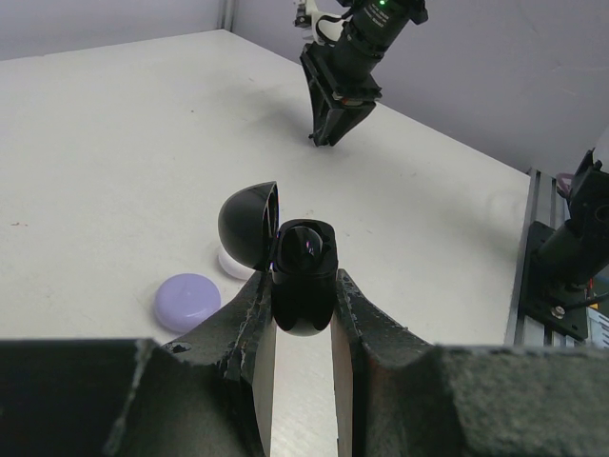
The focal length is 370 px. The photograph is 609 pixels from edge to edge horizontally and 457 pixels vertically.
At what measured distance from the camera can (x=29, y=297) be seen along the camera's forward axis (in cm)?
27.0

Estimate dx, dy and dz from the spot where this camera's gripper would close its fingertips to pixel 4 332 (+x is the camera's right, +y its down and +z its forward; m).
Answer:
(-0.202, 0.050, 0.099)

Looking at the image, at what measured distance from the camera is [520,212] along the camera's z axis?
1.800ft

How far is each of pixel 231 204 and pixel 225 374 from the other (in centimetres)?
6.3

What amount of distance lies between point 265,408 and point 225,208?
60 mm

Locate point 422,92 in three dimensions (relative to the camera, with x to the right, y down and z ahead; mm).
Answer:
(226, -269, 717)

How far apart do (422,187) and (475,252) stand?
0.409 feet

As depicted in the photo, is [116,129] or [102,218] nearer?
[102,218]

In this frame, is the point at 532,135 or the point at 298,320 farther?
the point at 532,135

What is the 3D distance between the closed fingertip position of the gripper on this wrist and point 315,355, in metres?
0.165

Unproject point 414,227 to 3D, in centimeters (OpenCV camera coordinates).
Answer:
(13.3, -0.6, 45.2)

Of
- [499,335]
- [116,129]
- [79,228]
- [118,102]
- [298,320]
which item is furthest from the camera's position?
[118,102]

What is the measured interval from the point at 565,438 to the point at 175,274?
31.7 centimetres

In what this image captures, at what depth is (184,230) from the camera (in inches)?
13.99

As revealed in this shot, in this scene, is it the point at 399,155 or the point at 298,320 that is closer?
the point at 298,320

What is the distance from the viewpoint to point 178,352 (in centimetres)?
6.7

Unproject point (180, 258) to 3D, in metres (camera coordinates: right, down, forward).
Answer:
(-0.110, 0.023, 0.330)

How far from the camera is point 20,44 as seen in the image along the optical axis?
52.9 cm

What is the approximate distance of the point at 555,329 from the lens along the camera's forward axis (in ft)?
1.272

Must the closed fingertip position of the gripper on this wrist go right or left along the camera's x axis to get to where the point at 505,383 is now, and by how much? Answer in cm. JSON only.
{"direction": "right", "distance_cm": 1.7}

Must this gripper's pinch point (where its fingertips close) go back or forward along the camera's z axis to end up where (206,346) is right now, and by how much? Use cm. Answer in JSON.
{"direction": "back", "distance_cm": 7.6}

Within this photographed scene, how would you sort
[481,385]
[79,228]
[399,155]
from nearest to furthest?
1. [481,385]
2. [79,228]
3. [399,155]

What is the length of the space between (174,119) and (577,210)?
1.604 ft

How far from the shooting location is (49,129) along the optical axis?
416 mm

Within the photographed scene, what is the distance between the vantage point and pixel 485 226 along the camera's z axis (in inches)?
19.50

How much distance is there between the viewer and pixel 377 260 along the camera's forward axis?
393mm

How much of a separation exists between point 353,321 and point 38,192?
0.369 meters
